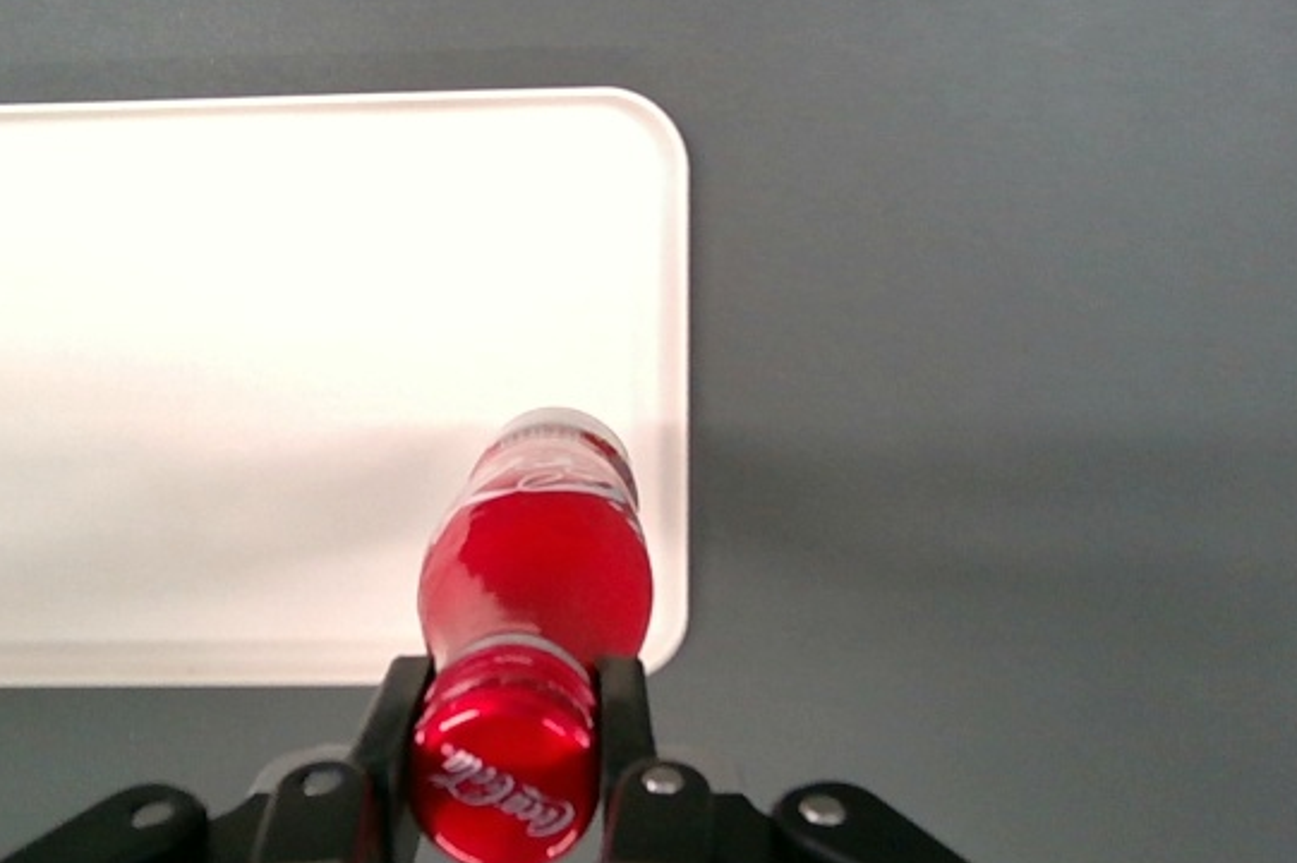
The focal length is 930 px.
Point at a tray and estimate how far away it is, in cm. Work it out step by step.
Pixel: (181, 360)
Edge pixels: (243, 99), (260, 681)
Size in pixels = sqrt((260 - 243)**2 + (681 - 99)**2) = 582 px
Real size ~ 27.4 cm
Distance = focal length * real size / size in pixels = 930 * 27.4 / 582 = 43.8 cm
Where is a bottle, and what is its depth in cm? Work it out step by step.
Pixel: (538, 571)
Edge pixels: (426, 635), (639, 645)
Size in pixels = sqrt((639 - 426)**2 + (645 - 635)**2) = 213 px
Real size ~ 4.3 cm
Distance = focal length * real size / size in pixels = 930 * 4.3 / 213 = 18.8 cm
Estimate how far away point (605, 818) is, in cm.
11.8
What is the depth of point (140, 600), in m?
0.444
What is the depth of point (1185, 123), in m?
0.398
